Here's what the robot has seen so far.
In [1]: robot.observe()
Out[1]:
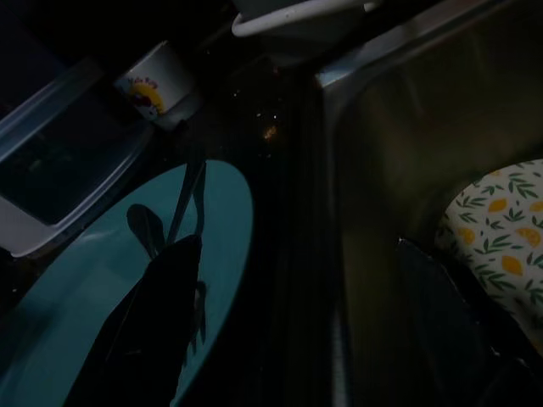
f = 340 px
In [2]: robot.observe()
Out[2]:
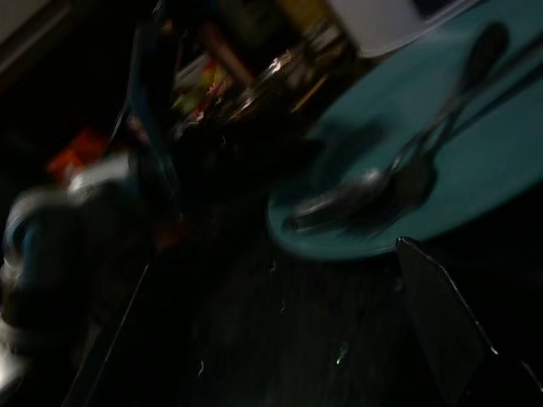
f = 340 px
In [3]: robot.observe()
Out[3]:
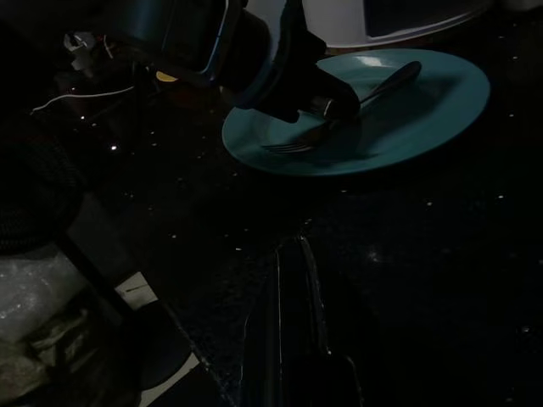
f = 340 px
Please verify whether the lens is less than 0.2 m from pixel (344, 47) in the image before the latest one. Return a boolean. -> false
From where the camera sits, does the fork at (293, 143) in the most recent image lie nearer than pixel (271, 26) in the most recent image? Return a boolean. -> false
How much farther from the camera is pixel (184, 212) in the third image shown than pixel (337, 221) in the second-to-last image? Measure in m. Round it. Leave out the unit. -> 0.07
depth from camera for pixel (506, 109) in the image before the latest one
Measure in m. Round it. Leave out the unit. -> 0.16
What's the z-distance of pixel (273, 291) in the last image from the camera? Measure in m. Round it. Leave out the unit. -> 0.08
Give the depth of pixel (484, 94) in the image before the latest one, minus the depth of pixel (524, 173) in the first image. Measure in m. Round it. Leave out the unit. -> -0.14
